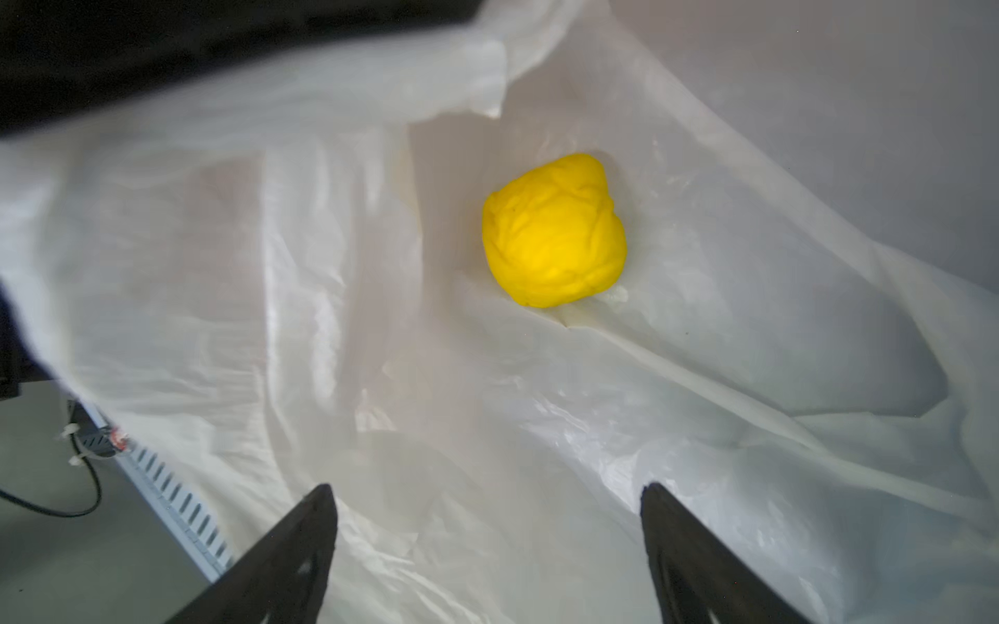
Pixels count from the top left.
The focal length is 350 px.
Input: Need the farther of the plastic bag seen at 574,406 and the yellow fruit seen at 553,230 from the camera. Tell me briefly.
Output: The plastic bag sits farther back.
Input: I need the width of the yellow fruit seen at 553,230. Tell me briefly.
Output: I'd put it at 2.4 inches.
